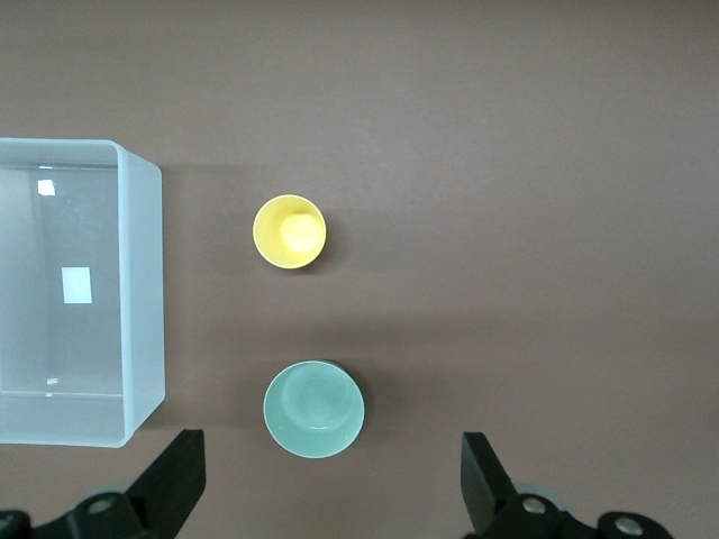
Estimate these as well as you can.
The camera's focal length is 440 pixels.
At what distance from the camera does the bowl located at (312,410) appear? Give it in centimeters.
56.2 centimeters
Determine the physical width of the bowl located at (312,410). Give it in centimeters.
12.4 centimeters
